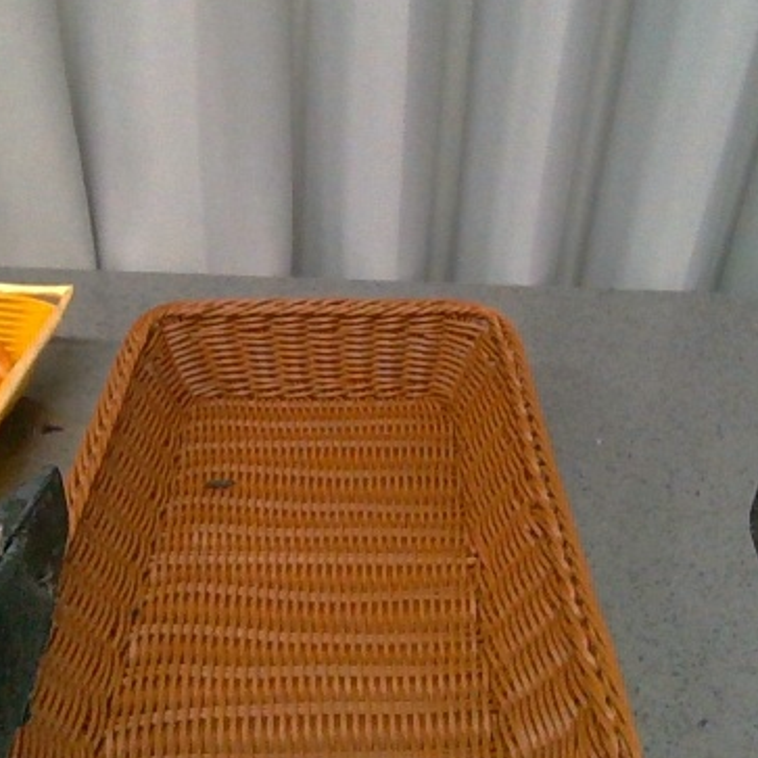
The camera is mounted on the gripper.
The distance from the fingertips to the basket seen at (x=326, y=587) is 0.339 m.
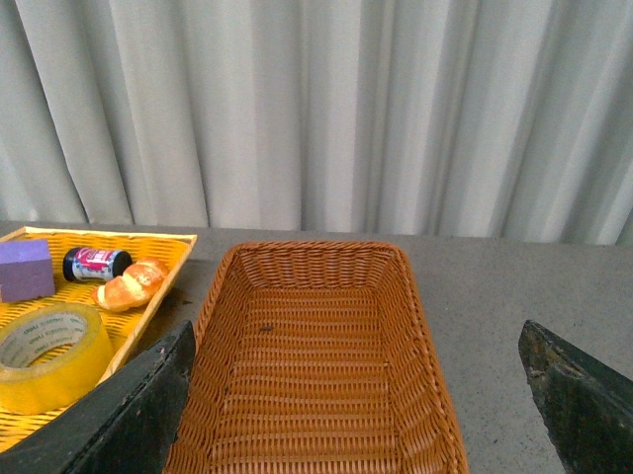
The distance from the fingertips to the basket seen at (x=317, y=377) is 0.339 m.
